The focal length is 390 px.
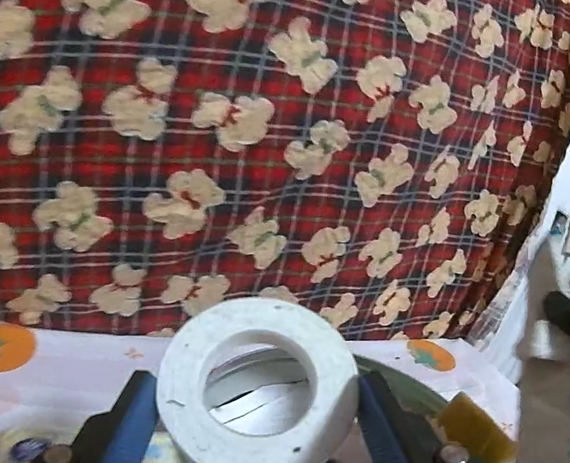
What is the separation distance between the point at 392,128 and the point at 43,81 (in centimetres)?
37.0

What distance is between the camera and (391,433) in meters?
0.083

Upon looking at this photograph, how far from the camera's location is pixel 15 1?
0.782ft

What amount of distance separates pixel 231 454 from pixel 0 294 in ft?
1.215

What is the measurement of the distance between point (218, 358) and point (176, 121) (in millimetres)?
273

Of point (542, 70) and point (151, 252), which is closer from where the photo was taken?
point (151, 252)

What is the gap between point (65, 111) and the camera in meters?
0.298

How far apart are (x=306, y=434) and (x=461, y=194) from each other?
52.2cm

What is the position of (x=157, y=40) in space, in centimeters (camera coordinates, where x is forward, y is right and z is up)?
(30.8, -11.0, 17.5)

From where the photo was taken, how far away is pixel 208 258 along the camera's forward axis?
0.418 meters

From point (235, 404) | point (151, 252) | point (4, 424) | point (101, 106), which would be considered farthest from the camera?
point (151, 252)

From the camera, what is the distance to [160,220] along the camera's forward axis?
37.2 cm

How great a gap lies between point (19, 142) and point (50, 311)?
190mm

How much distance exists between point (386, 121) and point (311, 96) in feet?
0.330

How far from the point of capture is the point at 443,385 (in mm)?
502

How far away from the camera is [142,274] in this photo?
39.2 cm

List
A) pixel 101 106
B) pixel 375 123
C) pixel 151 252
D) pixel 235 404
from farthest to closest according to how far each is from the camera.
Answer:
pixel 375 123 > pixel 151 252 > pixel 235 404 > pixel 101 106

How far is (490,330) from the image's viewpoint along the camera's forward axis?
63.6cm

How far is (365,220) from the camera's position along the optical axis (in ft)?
1.574

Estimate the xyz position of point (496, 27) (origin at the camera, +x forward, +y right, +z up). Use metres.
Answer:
(0.435, 0.296, 0.293)

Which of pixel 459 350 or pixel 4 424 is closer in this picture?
pixel 4 424

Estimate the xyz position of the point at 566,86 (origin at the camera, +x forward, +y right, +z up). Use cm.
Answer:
(52.0, 49.2, 26.9)
